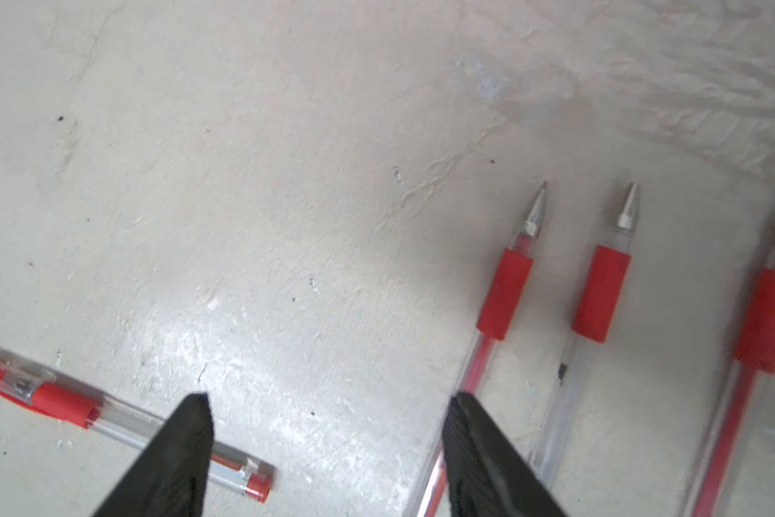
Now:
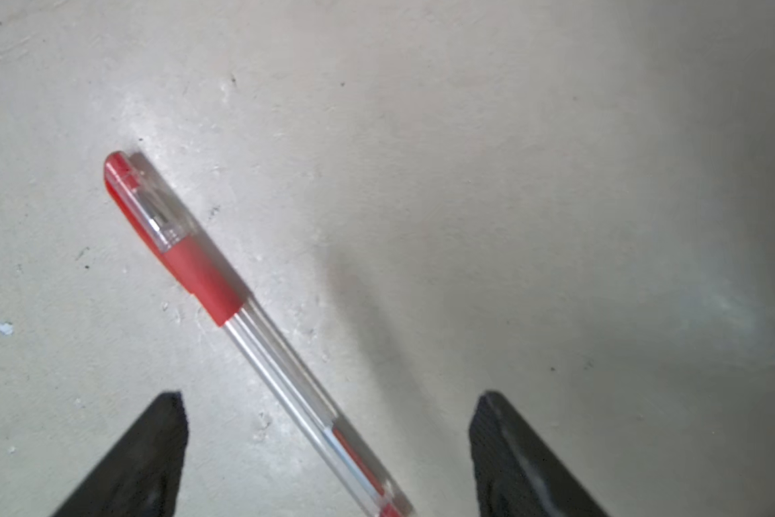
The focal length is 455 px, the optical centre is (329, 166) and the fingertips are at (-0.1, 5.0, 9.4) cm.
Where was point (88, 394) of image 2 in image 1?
out of view
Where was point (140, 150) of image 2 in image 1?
[1, 348]
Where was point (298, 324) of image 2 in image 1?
[140, 390]
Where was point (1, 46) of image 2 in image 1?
out of view
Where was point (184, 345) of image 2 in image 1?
[83, 462]
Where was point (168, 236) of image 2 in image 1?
[31, 390]
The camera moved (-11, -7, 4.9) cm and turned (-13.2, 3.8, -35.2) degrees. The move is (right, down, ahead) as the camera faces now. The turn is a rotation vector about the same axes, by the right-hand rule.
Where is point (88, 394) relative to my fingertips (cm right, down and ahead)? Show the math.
Same point in image 1: out of view, so can't triangulate
Depth ≈ 16.6 cm
Right of the camera ≈ -8.8 cm
Down from the camera ≈ 7.8 cm
Offset = (right, down, depth) - fingertips = (-8.8, 7.8, 16.6) - (-0.1, 5.0, 9.4) = (-8.7, 2.8, 7.2) cm
Is that point where the fingertips would close? no
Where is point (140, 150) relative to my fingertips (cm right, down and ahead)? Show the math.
Same point in image 1: (1, 348)
Lens distortion: small
Without the rotation = (1, 348) rotated by (13.2, -3.8, 35.2) degrees = (-58, 12)
Disparity in x = -58 - 140 = -198 px
Pixels from centre = -58 - 329 = -387 px
Depth = (focal length · move right - pixels from centre · move ahead) / disparity = (455 · (-11) - (-387) · 4.9) / (-198) = (-5005 - (-1896.3)) / (-198) = -3108.7 / (-198) = 15.7 cm
Right of the camera = (x - centre x) · depth / focal length = (140 - 329) · 15.7 / 455 = -6.5 cm
Down from the camera = (y - centre y) · depth / focal length = (150 - 166) · 15.7 / 455 = -0.6 cm
Offset = (right, down, depth) - fingertips = (-6.5, -0.6, 15.7) - (-0.1, 5.0, 9.4) = (-6.4, -5.6, 6.3) cm
Is that point where the fingertips would close? no
